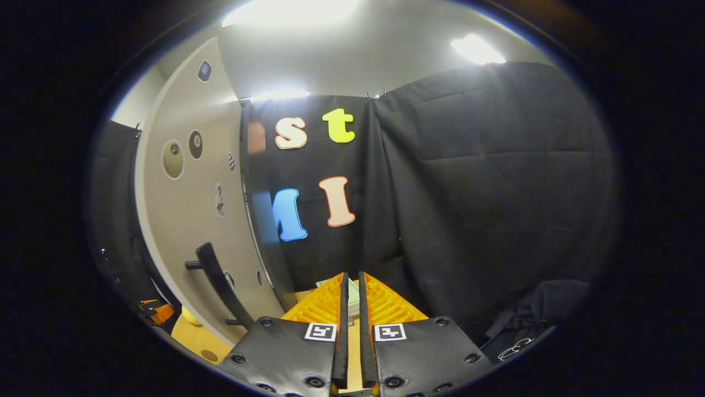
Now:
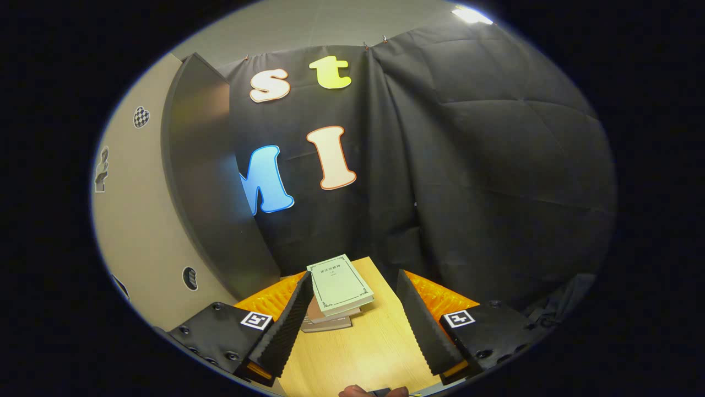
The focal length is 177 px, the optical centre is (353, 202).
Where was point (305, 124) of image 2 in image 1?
[318, 173]
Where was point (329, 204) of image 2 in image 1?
[333, 238]
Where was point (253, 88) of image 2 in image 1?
[278, 134]
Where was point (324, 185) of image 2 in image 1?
[330, 223]
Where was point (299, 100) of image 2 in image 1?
[314, 150]
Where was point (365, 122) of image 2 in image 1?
[364, 173]
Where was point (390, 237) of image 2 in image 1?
[380, 265]
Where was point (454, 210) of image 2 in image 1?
[431, 242]
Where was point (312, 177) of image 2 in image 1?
[321, 216]
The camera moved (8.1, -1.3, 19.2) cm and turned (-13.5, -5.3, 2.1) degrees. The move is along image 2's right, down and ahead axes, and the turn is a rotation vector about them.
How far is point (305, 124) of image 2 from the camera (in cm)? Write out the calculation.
Same point in image 1: (318, 173)
Lens distortion: too large to triangulate
Estimated depth: about 62.8 cm
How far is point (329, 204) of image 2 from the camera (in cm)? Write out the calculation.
Same point in image 1: (333, 238)
Lens distortion: small
Without the rotation = (333, 238) rotated by (13.5, 5.3, -2.1) degrees = (350, 196)
Shift in x = 350 - 329 = 21 px
Pixels from centre = 350 - 353 = -3 px
Depth = (focal length * move right - pixels from centre * move ahead) / shift = (177 * 8.1 - (-3) * 19.2) / 21 = (1433.7 - (-57.6)) / 21 = 1491.3 / 21 = 71.0 cm
